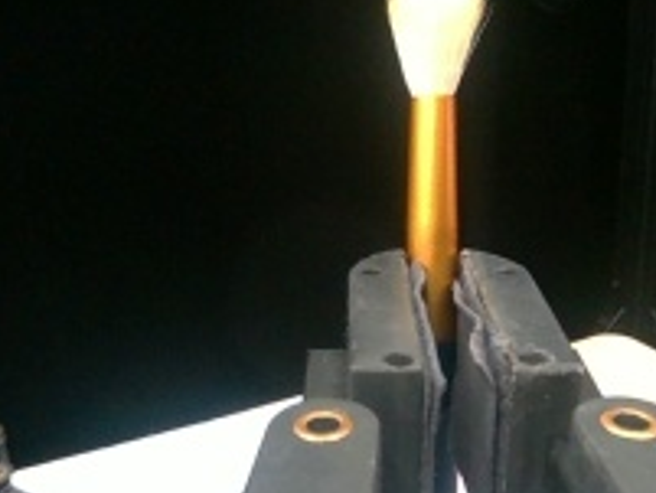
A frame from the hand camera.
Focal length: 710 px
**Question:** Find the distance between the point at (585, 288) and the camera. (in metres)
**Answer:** Maybe 1.49 metres.

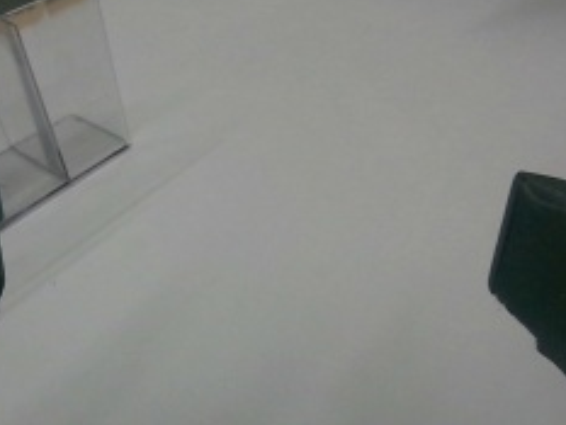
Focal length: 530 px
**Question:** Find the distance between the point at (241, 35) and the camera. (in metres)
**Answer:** Maybe 0.39 metres.

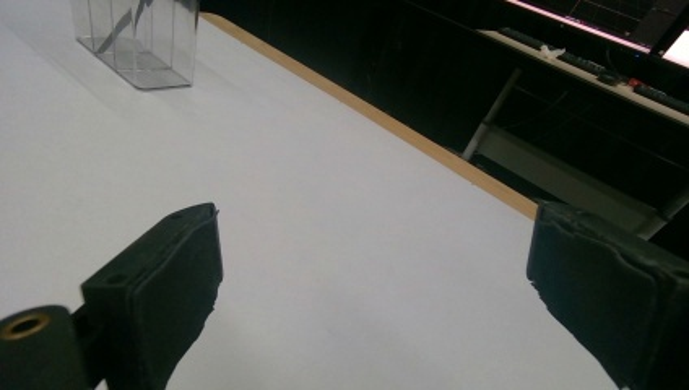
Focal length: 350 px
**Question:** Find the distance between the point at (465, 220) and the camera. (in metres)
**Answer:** Maybe 0.35 metres.

